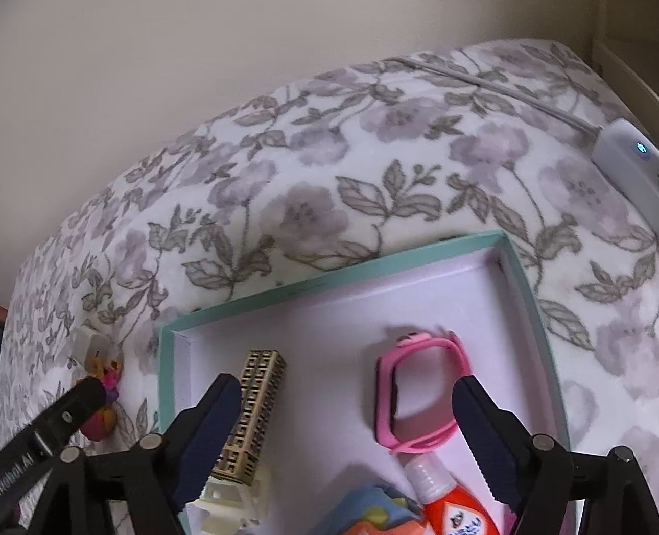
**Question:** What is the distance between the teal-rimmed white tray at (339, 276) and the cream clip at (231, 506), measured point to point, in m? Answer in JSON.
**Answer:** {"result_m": 0.149}

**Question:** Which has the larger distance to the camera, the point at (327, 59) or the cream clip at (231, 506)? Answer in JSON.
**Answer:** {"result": "point at (327, 59)"}

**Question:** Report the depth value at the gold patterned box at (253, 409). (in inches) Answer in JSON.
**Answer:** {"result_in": 5.9}

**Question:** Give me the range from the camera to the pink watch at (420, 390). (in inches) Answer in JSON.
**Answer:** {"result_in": 6.0}

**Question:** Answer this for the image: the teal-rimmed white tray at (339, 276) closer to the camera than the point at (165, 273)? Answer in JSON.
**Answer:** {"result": true}

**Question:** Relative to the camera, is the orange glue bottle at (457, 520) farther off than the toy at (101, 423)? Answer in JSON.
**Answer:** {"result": false}

